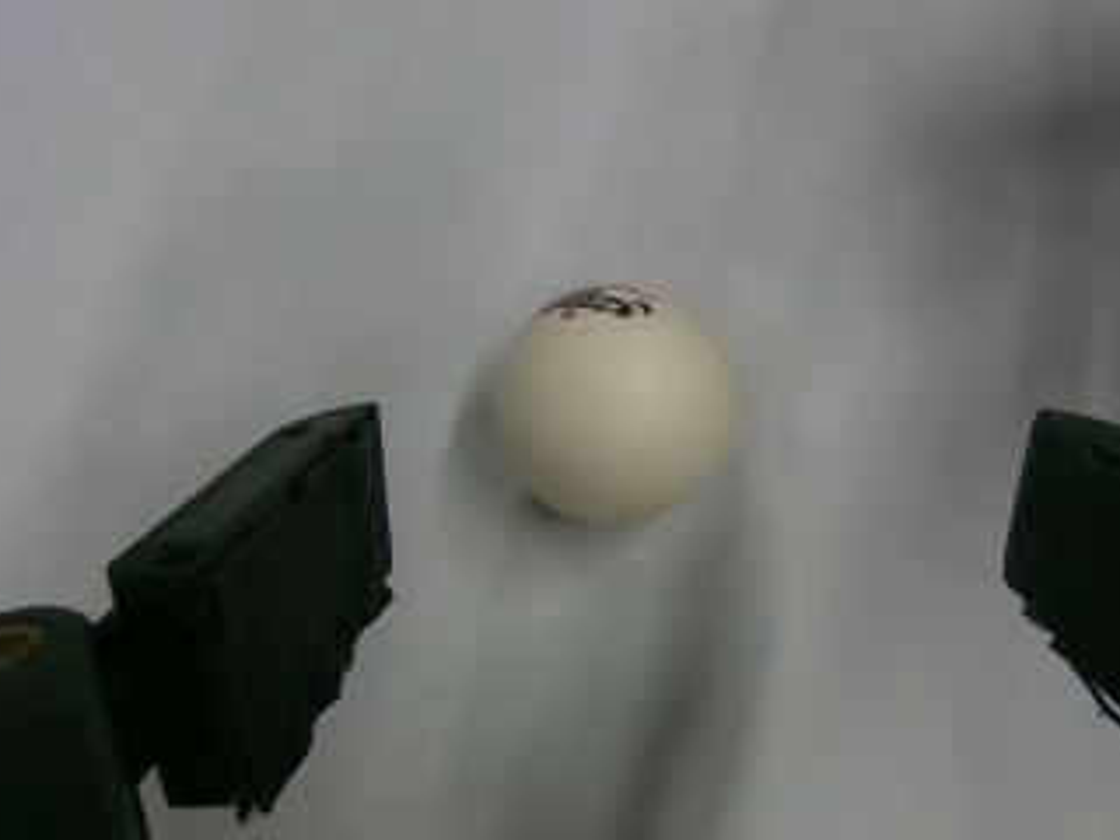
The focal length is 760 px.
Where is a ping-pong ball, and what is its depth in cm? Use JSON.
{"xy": [617, 376], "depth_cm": 11.1}
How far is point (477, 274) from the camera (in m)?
0.154
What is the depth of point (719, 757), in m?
0.136
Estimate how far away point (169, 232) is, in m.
0.148
